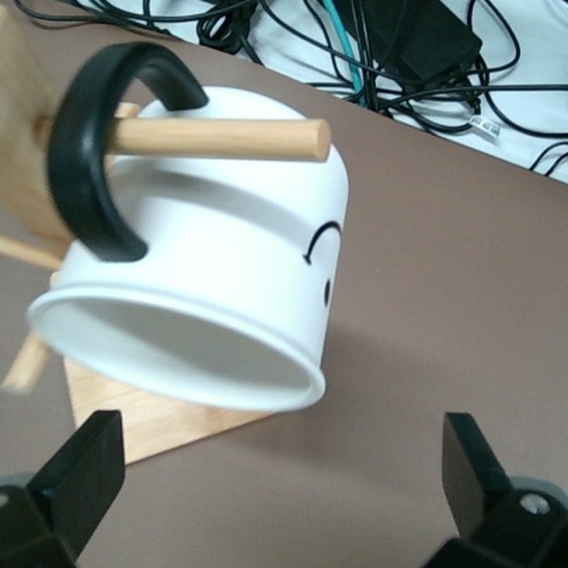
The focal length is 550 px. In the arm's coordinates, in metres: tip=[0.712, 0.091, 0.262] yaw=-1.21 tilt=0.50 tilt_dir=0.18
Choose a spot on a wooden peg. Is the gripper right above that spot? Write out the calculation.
Wooden peg: at (223, 139)
Spot straight below the gripper: (273, 458)
Offset right in the image ≈ -0.015 m
Offset up in the image ≈ 0.062 m
Image right, in the arm's axes = (cos(yaw), sin(yaw)) = (cos(-1.21), sin(-1.21)) = (0.353, -0.936)
Image up, in the arm's axes = (-sin(yaw), cos(yaw)) = (0.936, 0.353)
Move = offset right × image right + offset up × image up = -0.015 × (0.353, -0.936) + 0.062 × (0.936, 0.353) = (0.053, 0.036) m
New position = tip + move = (0.712, 0.091) + (0.053, 0.036) = (0.765, 0.127) m
Length of the move = √(0.053² + 0.036²) = 0.064 m
Lined up (within 0.02 m)? 0.064 ≥ 0.02, so no
